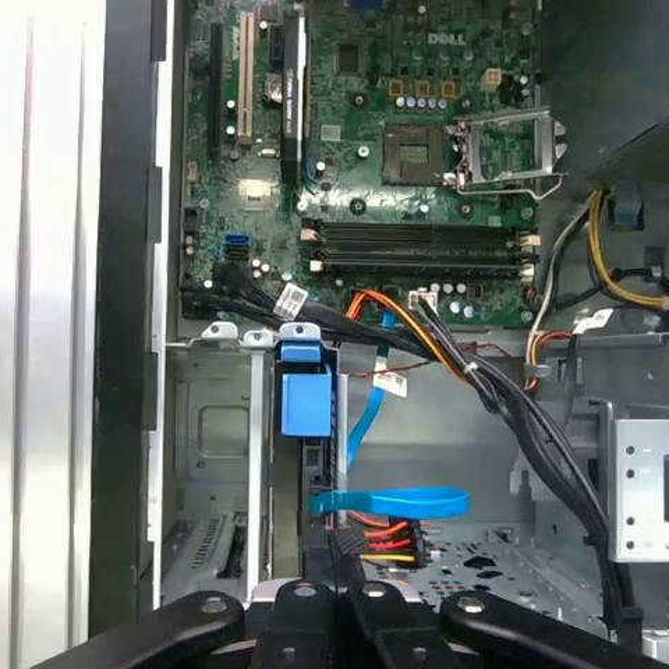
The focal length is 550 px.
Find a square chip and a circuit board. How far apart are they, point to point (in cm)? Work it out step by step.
Square chip: pixel (413, 147), depth: about 38.3 cm
Circuit board: pixel (326, 198), depth: about 38.0 cm
Offset in the image plane: about 7.1 cm
Depth offset = 38.3 - 38.0 = 0.3 cm
Total distance = sqrt(offset in the image plane^2 + depth offset^2) = sqrt(7.1^2 + 0.3^2) = 7.1 cm
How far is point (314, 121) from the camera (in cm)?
38.3
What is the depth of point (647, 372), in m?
0.265
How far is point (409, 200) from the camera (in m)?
0.381
